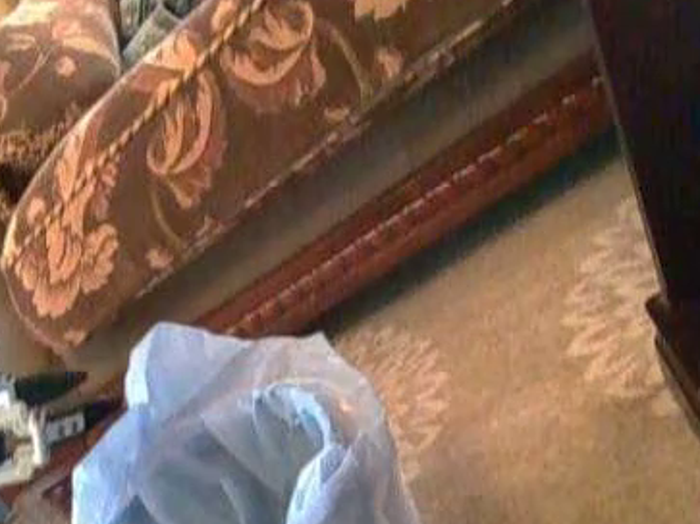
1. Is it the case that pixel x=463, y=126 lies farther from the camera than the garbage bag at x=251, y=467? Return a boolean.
True
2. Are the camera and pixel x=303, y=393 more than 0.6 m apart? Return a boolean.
False
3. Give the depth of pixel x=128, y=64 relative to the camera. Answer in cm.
Roughly 132.6 cm from the viewpoint.
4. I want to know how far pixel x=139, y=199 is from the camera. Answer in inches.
Roughly 35.7 in.
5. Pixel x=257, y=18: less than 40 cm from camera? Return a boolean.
False
